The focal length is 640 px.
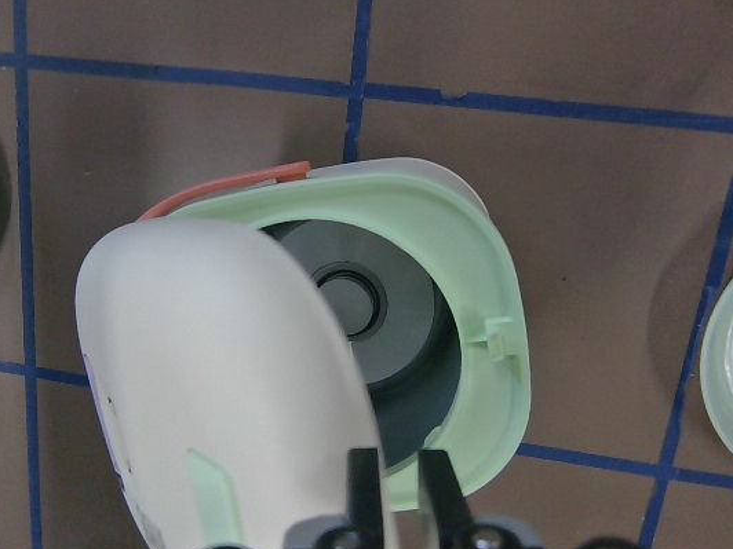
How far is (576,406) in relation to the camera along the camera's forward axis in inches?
17.79

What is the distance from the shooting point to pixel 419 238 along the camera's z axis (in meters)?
0.27

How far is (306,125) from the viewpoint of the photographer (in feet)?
1.40

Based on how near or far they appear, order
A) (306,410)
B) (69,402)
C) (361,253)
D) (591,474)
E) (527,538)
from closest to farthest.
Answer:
(527,538), (306,410), (361,253), (591,474), (69,402)

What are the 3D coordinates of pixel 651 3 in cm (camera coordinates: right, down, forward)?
(17.0, -16.2, 37.7)

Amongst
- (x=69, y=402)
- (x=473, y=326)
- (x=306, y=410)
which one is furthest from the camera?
(x=69, y=402)

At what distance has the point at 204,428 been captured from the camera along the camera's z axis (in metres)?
0.22

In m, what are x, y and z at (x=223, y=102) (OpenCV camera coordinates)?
(-0.097, -0.117, 0.429)

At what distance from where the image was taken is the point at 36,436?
530 mm

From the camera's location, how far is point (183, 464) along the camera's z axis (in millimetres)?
235

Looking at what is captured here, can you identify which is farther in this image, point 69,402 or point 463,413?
point 69,402

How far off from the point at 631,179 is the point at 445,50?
0.14 meters

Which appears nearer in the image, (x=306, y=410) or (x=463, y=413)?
(x=306, y=410)

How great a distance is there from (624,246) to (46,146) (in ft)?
1.35

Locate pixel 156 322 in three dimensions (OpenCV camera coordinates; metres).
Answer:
(-0.074, 0.017, 0.223)

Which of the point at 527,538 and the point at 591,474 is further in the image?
the point at 591,474

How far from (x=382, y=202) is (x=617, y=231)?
21.4cm

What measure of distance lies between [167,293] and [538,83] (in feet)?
0.93

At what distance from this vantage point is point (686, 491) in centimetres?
45.7

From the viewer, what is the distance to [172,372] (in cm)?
22.4

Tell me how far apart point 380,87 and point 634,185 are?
17.4cm

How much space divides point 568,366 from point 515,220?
11.0cm

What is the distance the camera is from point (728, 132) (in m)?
0.39
